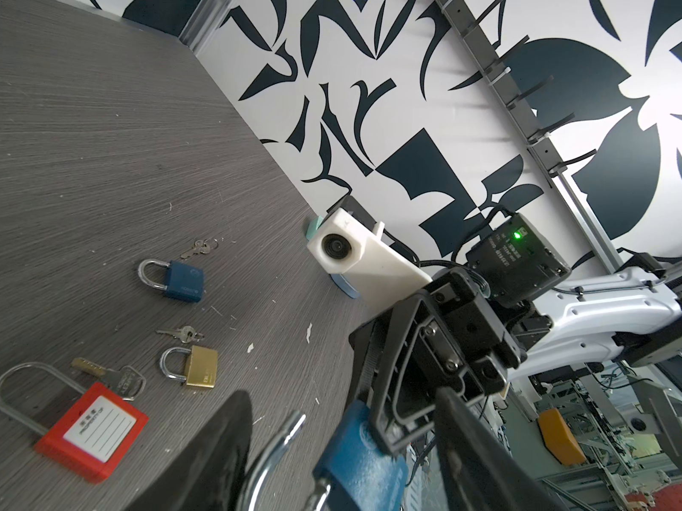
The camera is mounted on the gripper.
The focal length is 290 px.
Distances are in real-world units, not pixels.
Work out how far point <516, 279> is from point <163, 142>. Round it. The straight-line distance between point <516, 279> and point <163, 142> is 46 centimeters.
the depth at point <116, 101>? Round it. Relative to the camera, point <116, 101> sits at a depth of 37 centimeters.
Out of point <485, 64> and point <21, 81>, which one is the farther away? From the camera's viewpoint, the farther of point <485, 64> and point <21, 81> is point <485, 64>.
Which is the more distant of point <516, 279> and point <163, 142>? Of point <516, 279> and point <163, 142>, the one farther from the camera is point <163, 142>.
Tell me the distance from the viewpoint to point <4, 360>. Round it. Along the camera's viewing axis, point <4, 360> is 19 centimeters out.
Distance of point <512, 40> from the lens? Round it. The distance from the camera to point <512, 40> comes out to 52 centimeters.
